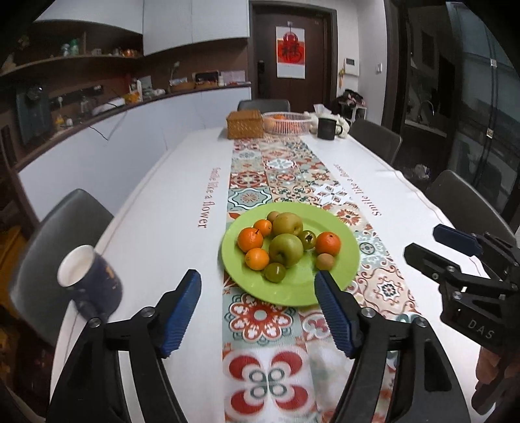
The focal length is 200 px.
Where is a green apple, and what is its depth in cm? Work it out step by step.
Position in the image: (286, 249)
Endpoints: (270, 243), (302, 256)
Size in pixels = √((302 − 270)² + (256 − 243)²) = 35 px
Real size ≈ 4.7 cm
Depth = focal length × real size / size in pixels = 200 × 4.7 / 35 = 26.9 cm
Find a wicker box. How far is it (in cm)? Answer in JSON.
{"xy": [244, 124], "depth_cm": 78.6}
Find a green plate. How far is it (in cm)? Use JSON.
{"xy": [295, 290], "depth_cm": 25.1}
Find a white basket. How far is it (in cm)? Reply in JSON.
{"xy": [295, 124], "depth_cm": 82.0}
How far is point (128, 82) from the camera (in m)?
1.406
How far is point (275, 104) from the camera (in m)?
1.198
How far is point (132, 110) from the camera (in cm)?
107.5
